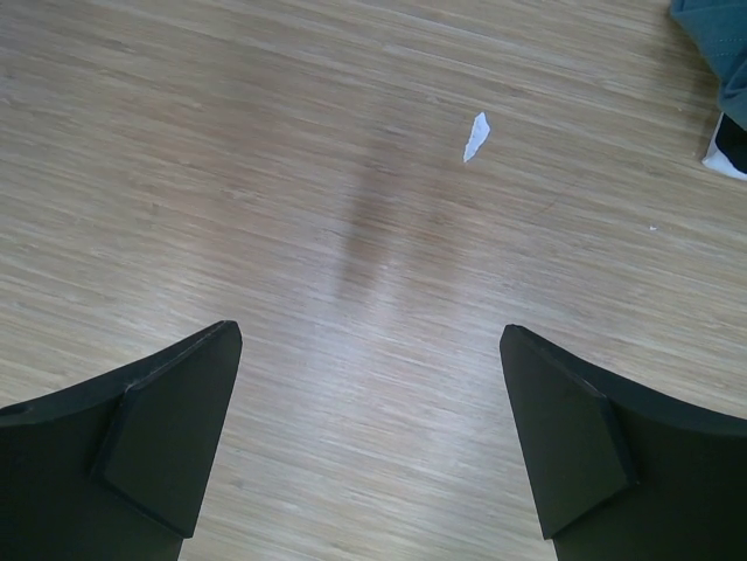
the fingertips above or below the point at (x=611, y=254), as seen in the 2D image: Below.
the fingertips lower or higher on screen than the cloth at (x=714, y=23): Lower.
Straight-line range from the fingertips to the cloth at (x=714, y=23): 231 millimeters.
